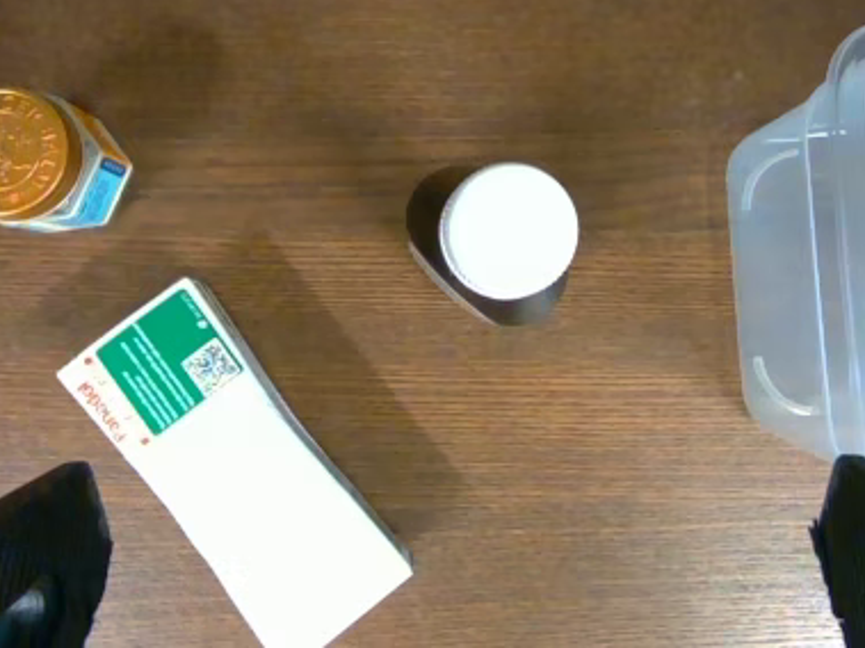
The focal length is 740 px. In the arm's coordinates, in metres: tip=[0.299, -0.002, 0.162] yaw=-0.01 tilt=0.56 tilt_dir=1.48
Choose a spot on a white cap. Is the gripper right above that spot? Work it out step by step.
White cap: pixel (510, 222)
Spot straight below the gripper: (442, 382)
Gap right in the image ~ 0.012 m
Gap up in the image ~ 0.044 m
Image right, in the arm's axes = (cos(yaw), sin(yaw)) = (cos(-0.01), sin(-0.01)) = (1.000, -0.010)
Image up, in the arm's axes = (-sin(yaw), cos(yaw)) = (0.010, 1.000)
Move = gap right * image right + gap up * image up = 0.012 * (1.000, -0.010) + 0.044 * (0.010, 1.000) = (0.012, 0.044) m
Target = tip + move = (0.299, -0.002) + (0.012, 0.044) = (0.311, 0.042) m
Distance to move = sqrt(0.012**2 + 0.044**2) = 0.046 m
Lined up (within 0.02 m)? 0.046 >= 0.02, so no
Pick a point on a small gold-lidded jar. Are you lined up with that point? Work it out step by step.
Small gold-lidded jar: pixel (35, 169)
Spot straight below the gripper: (442, 382)
Gap right in the image ~ -0.121 m
Gap up in the image ~ 0.064 m
Image right, in the arm's axes = (cos(yaw), sin(yaw)) = (cos(-0.01), sin(-0.01)) = (1.000, -0.010)
Image up, in the arm's axes = (-sin(yaw), cos(yaw)) = (0.010, 1.000)
Move = gap right * image right + gap up * image up = -0.121 * (1.000, -0.010) + 0.064 * (0.010, 1.000) = (-0.120, 0.065) m
Target = tip + move = (0.299, -0.002) + (-0.120, 0.065) = (0.179, 0.063) m
Distance to move = sqrt((-0.120)**2 + 0.065**2) = 0.136 m
Lined up (within 0.02 m)? 0.136 >= 0.02, so no
